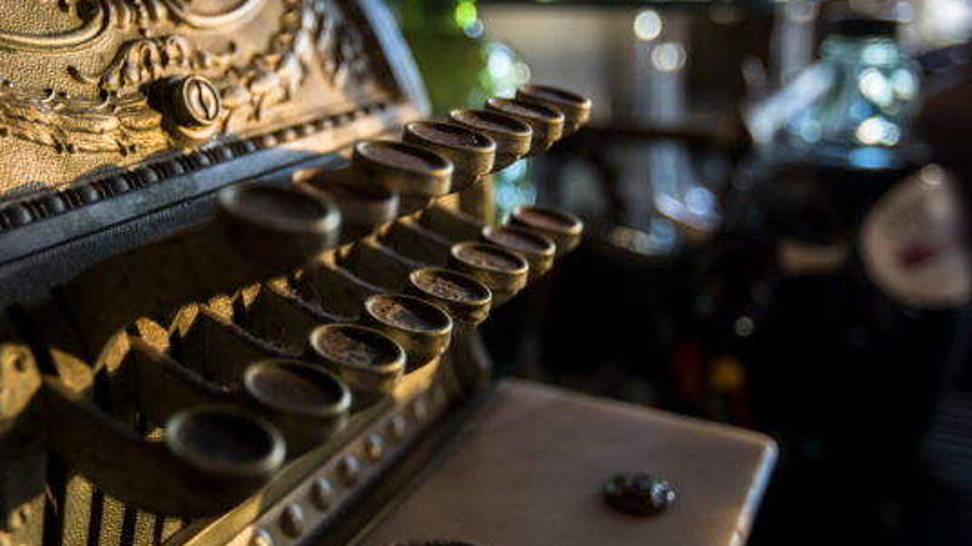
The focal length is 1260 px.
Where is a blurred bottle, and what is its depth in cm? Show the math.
Position in the image: (851, 262)
Endpoints: (844, 465), (855, 15)
Size in pixels = √((855 − 844)² + (465 − 15)²) = 450 px
Actual size ≈ 26.9 cm
Distance = focal length × actual size ÷ size in pixels = 1260 × 26.9 ÷ 450 = 75.3 cm
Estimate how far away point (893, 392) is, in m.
0.775
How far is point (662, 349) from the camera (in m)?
0.708
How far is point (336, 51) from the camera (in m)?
0.465
